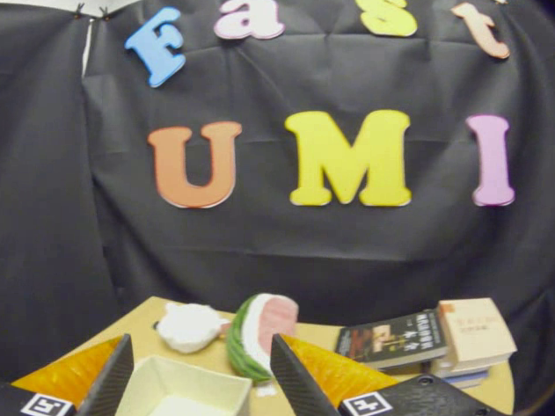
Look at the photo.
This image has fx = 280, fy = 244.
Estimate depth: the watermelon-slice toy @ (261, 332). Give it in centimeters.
54.0 cm.
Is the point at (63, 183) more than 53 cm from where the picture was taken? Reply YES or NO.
YES.
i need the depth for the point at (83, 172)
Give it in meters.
0.902 m.
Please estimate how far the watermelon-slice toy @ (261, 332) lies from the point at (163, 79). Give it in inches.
37.5 in.
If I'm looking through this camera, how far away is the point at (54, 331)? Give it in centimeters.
72.1 cm.
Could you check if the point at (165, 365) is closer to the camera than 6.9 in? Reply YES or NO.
NO.
